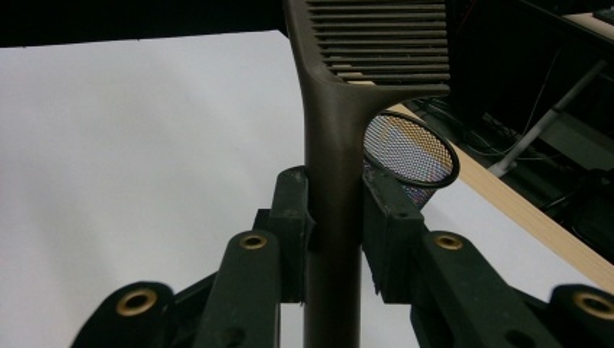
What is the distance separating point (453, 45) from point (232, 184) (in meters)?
1.92

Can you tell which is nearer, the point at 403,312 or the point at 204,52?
the point at 403,312

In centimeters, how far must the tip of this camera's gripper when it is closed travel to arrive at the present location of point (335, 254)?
3.0

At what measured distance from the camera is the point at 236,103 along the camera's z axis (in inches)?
15.65

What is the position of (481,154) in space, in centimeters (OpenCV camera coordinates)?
(92.5, -10.1, 165.5)

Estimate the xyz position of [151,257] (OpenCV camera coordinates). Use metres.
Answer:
(-0.118, 0.064, 0.238)

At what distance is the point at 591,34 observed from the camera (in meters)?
0.83

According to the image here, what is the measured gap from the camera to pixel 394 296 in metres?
0.07

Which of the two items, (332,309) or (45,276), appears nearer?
(332,309)

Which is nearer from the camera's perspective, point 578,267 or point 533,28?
point 578,267

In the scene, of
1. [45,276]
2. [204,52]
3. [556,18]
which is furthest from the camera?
[556,18]

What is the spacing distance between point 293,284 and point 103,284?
0.21m

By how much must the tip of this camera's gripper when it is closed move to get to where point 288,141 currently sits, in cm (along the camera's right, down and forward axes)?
(-2.9, -4.4, 26.0)

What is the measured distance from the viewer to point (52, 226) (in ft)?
0.78

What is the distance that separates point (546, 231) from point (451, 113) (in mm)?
1604

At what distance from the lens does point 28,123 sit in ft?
0.98

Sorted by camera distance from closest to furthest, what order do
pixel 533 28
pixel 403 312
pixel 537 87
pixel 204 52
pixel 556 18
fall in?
pixel 403 312 → pixel 204 52 → pixel 556 18 → pixel 533 28 → pixel 537 87

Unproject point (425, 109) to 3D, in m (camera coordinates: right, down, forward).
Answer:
(0.695, -0.375, 1.840)

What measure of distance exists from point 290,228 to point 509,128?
2.06 meters

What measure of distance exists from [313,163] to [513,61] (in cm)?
164.7

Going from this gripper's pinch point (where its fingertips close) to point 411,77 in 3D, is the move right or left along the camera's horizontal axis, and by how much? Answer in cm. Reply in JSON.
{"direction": "right", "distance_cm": 1.8}

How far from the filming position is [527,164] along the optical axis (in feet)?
5.63

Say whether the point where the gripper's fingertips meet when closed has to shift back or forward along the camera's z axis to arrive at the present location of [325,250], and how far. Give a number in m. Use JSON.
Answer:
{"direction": "back", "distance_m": 0.026}

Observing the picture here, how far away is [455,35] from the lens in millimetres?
1794

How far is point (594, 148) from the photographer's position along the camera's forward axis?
1.27m

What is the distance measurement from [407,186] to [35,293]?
258 mm

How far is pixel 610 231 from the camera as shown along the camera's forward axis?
30.28 inches
